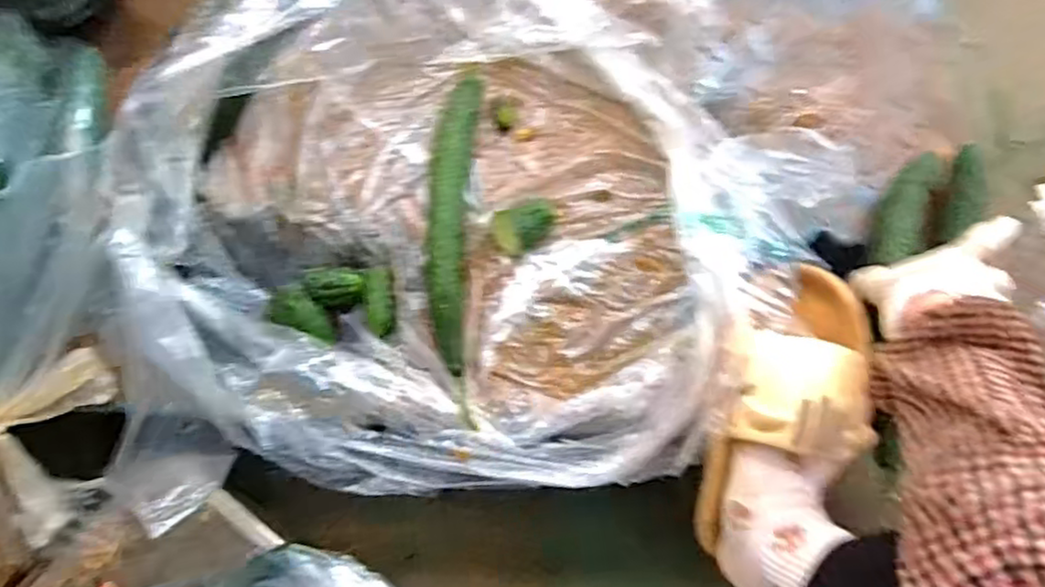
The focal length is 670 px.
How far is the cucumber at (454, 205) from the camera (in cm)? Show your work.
Endpoints: (471, 72), (450, 372)
Real size: about 25.1 cm
Size in pixels = sqrt((471 - 450)^2 + (372 - 72)^2) = 301 px
Depth = focal length * real size / size in pixels = 670 * 25.1 / 301 = 55.9 cm
